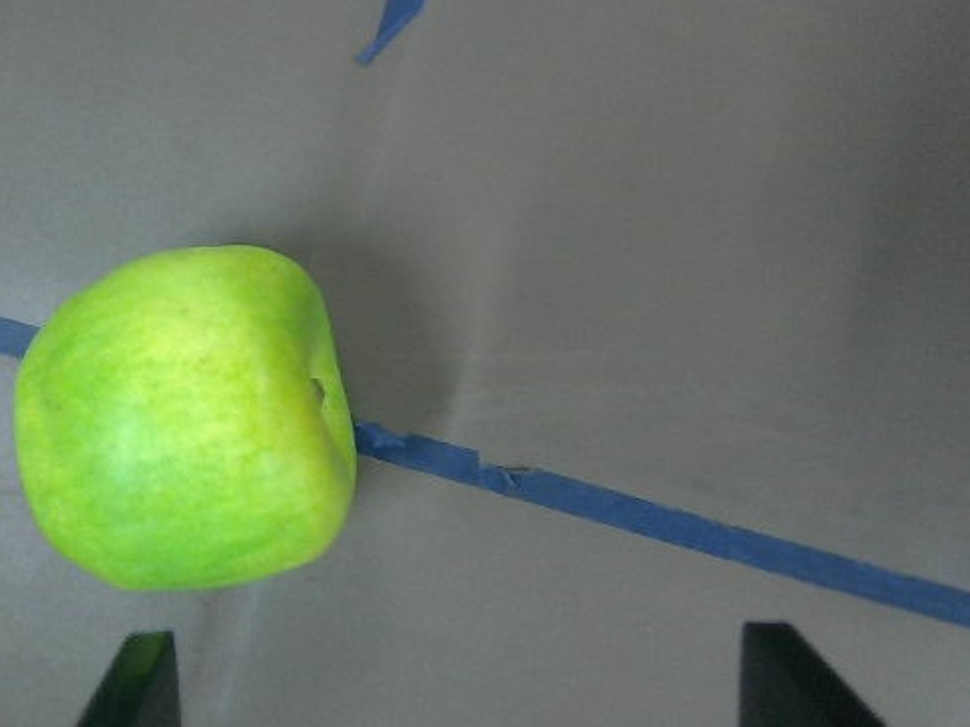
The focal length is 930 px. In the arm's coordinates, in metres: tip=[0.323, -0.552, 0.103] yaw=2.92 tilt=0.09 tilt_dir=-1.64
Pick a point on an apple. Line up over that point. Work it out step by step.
Apple: pixel (184, 429)
Going straight down, the gripper lands at: (433, 512)
Offset right in the image ≈ -0.051 m
Offset up in the image ≈ 0.036 m
Image right, in the arm's axes = (cos(yaw), sin(yaw)) = (cos(2.92), sin(2.92)) = (-0.976, 0.220)
Image up, in the arm's axes = (-sin(yaw), cos(yaw)) = (-0.220, -0.976)
Move = offset right · image right + offset up · image up = -0.051 · (-0.976, 0.220) + 0.036 · (-0.220, -0.976) = (0.042, -0.046) m
New position = tip + move = (0.323, -0.552) + (0.042, -0.046) = (0.365, -0.598) m
Distance to move = √(0.042² + (-0.046)²) = 0.062 m
Lined up to begin with (within 0.02 m)? 0.062 ≥ 0.02, so no
